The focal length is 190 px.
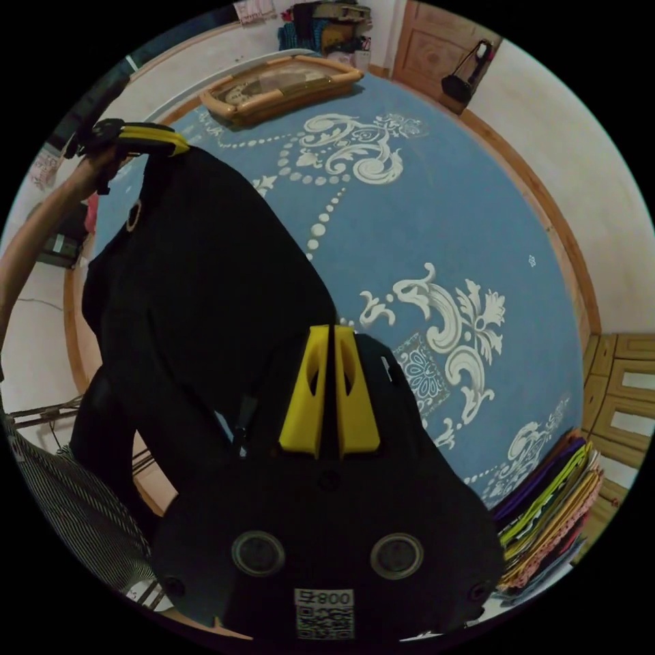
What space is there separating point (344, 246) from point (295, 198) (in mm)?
114

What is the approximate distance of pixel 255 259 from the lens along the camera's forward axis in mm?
227

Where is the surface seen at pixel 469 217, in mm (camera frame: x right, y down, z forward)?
(239, -198, 238)

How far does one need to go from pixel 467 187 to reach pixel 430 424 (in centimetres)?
42.4

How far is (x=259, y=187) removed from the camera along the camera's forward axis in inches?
9.73

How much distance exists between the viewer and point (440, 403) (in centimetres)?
24.7

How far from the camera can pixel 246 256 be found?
22.7 centimetres

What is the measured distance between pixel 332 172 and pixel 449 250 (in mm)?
222

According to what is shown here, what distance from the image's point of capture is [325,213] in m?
0.246

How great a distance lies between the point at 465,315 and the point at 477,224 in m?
0.169

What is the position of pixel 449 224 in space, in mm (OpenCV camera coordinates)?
(190, -174, 240)

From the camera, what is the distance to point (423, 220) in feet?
0.793

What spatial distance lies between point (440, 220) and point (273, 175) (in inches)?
11.13

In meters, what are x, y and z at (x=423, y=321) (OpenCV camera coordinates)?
(0.129, -0.018, 0.245)

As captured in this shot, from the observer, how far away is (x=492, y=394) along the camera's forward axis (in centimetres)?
24.2

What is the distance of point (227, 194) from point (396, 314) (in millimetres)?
319

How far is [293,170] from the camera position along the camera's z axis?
0.805 ft

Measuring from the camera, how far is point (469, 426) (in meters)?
0.244
